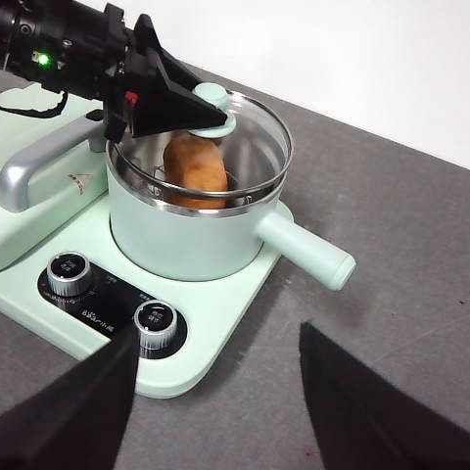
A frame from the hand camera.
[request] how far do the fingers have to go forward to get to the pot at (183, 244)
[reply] Roughly 22.8 cm ahead of the tips.
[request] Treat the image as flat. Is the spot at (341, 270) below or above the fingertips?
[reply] In the image, the spot at (341, 270) is above the fingertips.
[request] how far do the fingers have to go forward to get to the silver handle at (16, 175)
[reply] Roughly 24.5 cm ahead of the tips.
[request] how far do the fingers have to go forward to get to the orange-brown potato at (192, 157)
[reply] Roughly 26.8 cm ahead of the tips.
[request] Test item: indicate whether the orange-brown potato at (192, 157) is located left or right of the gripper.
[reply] Left for the orange-brown potato at (192, 157).
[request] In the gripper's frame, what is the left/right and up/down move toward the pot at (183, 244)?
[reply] The gripper should go 2.9 cm left and 6.6 cm down.
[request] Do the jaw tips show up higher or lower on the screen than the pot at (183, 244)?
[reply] The jaw tips are lower in the 2D image.
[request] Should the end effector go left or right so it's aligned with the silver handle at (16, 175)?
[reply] Left.
